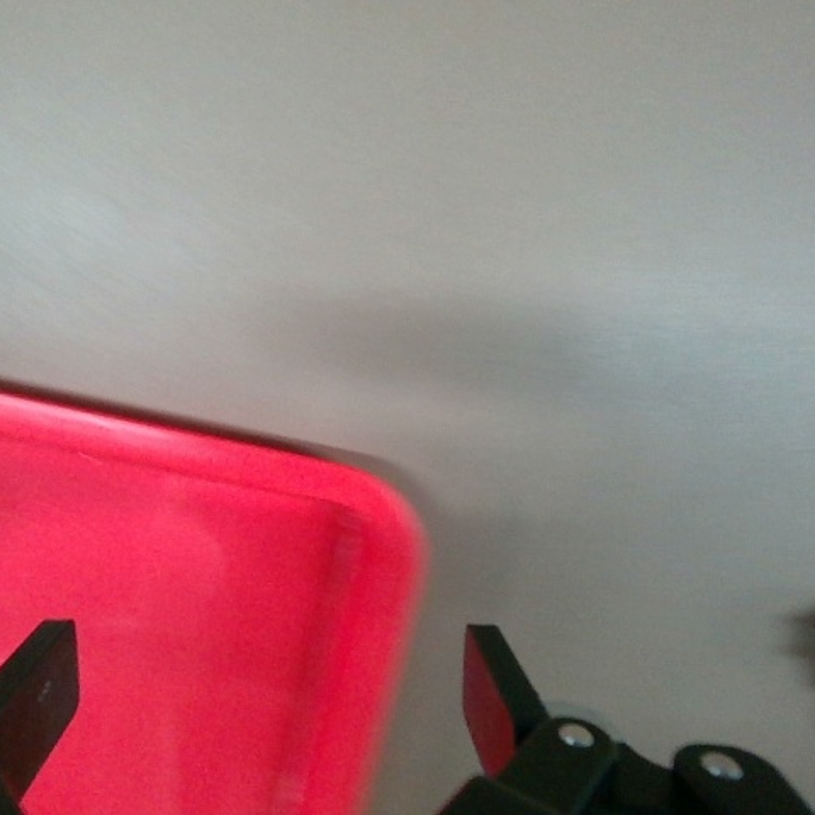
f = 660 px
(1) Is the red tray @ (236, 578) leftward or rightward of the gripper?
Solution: Easy: left.
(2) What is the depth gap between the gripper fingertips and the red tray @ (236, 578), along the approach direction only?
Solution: About 11.3 centimetres, forward only.
